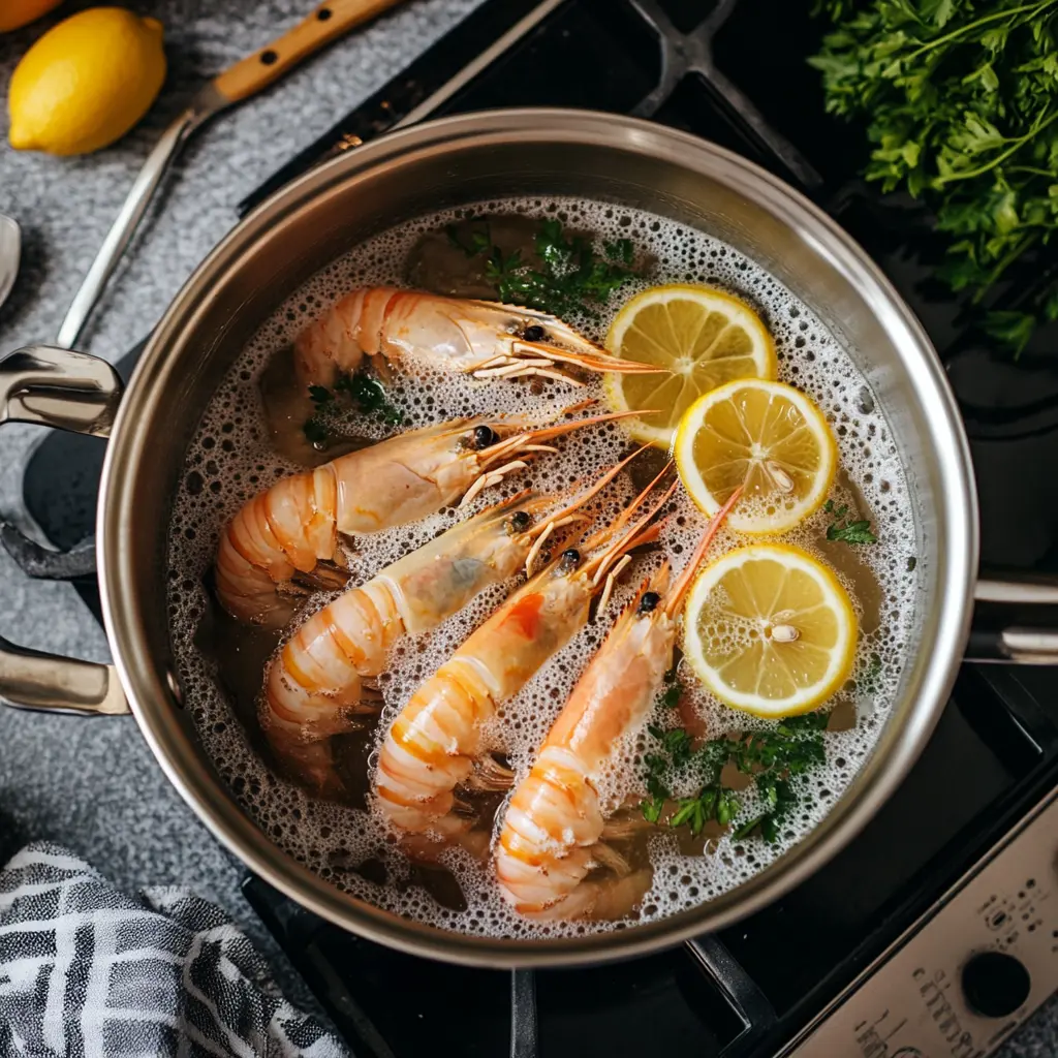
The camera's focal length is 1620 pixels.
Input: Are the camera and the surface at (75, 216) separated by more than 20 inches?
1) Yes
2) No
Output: 1
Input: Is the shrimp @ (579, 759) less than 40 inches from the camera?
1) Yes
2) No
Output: 1
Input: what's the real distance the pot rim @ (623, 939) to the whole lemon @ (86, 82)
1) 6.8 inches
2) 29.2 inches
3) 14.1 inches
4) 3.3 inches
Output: 3
